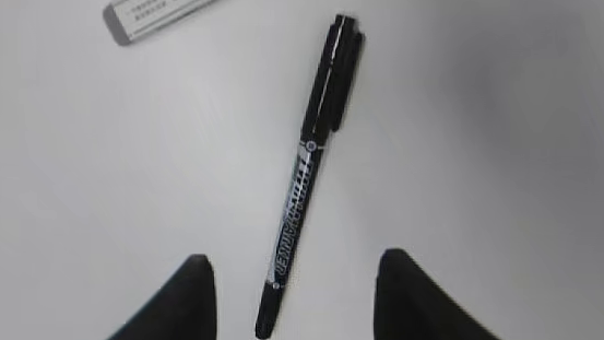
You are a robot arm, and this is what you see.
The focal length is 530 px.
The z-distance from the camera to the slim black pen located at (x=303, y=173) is 21 cm.
